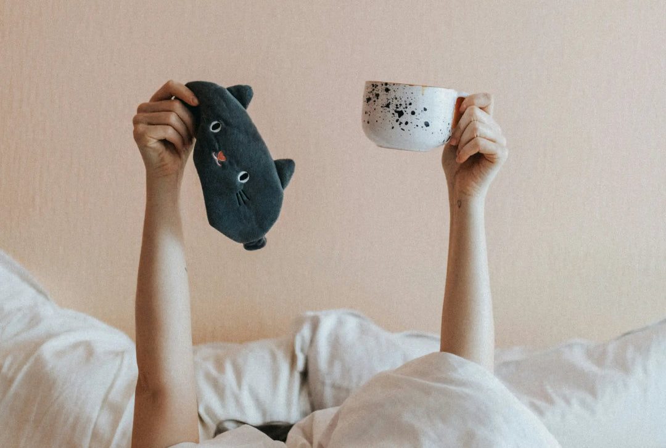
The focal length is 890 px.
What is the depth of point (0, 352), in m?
1.250
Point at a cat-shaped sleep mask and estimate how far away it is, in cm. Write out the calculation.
Pixel: (235, 165)
Endpoints: (213, 82), (258, 248)
Span in the image = √((258 - 213)² + (248 - 82)²) = 172 px
Real span ≈ 19.9 cm
Depth = focal length × real span / span in the image = 890 × 19.9 / 172 = 103.0 cm
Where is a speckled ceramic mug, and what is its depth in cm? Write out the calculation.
Pixel: (409, 114)
Endpoints: (363, 113), (459, 117)
Span in the image = √((459 - 363)² + (117 - 113)²) = 96 px
Real span ≈ 10.8 cm
Depth = focal length × real span / span in the image = 890 × 10.8 / 96 = 100.1 cm
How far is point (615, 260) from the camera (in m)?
1.514
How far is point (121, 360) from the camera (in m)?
1.228
